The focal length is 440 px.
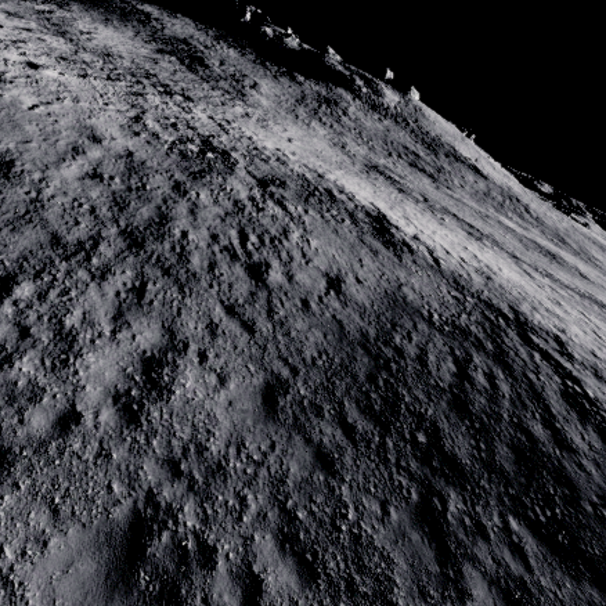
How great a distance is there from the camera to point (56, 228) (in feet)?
36.9

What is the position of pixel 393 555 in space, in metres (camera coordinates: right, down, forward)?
(1.62, 4.60, 8.16)

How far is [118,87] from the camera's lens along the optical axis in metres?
24.7

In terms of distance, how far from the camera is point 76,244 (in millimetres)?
11158

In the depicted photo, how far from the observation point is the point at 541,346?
18301 millimetres

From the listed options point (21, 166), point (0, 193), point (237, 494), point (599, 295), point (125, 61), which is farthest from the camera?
point (599, 295)

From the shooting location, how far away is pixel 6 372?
7.62m

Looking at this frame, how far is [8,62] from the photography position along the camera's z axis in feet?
62.7

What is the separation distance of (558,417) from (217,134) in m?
21.7

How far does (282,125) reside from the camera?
4381 centimetres

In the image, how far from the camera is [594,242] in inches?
3041

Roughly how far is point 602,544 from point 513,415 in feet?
11.8

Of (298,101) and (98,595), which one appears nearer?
(98,595)

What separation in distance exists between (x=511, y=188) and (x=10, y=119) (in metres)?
79.6

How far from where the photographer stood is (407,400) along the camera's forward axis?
11.9 meters

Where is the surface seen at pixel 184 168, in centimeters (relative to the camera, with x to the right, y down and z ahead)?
(-495, -559, 1809)

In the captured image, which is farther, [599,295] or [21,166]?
[599,295]

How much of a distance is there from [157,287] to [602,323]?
26.3 m

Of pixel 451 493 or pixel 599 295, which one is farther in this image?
pixel 599 295

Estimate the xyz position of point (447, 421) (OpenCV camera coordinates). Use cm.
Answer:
(373, 309, 1184)

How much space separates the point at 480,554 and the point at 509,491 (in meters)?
2.22

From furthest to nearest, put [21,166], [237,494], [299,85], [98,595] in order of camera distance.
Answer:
[299,85] > [21,166] > [237,494] > [98,595]

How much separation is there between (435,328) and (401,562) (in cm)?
893
